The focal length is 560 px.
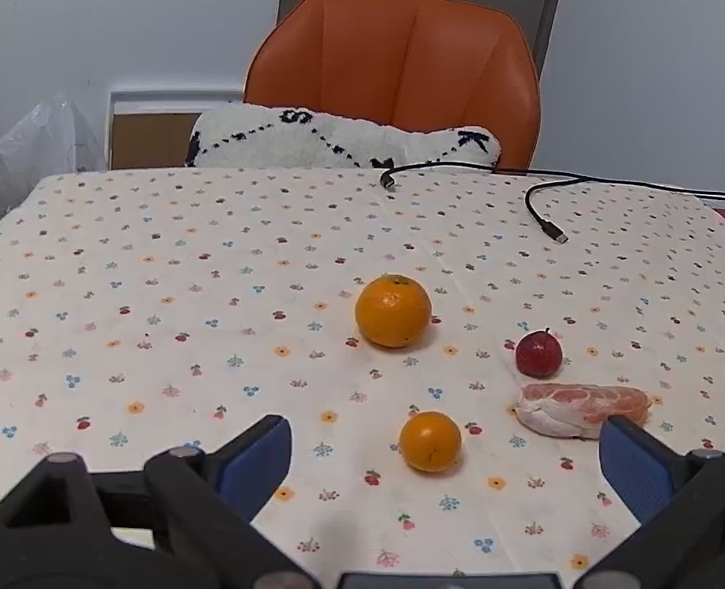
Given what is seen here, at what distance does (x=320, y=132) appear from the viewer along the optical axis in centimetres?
81.6

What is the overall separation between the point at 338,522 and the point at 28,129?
1.468m

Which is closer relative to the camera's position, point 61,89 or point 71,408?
point 71,408

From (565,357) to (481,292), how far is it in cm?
7.5

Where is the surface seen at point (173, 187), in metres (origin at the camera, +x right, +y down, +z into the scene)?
(-0.158, -0.086, 0.440)

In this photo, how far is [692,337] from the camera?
0.335 m

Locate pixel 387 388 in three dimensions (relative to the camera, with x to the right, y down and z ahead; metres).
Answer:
(0.012, 0.045, 0.269)

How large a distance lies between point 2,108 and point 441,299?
1.689 metres

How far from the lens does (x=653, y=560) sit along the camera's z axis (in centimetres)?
6.1

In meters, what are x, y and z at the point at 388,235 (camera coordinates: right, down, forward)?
(0.019, -0.043, 0.408)

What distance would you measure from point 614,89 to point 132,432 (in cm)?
153.6

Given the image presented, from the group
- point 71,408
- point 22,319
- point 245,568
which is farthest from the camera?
point 22,319

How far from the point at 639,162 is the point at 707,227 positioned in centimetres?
89.4

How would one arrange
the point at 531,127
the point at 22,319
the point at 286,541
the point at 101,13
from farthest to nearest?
the point at 101,13
the point at 531,127
the point at 22,319
the point at 286,541

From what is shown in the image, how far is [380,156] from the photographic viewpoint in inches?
32.51

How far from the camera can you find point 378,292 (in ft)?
0.940

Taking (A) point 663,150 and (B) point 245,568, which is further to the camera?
(A) point 663,150

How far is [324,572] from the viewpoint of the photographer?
182 millimetres

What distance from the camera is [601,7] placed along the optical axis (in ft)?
4.566

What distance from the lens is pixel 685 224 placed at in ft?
1.702

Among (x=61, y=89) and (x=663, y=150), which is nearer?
(x=663, y=150)

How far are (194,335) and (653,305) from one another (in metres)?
0.307

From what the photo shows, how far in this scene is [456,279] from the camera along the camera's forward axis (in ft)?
1.194
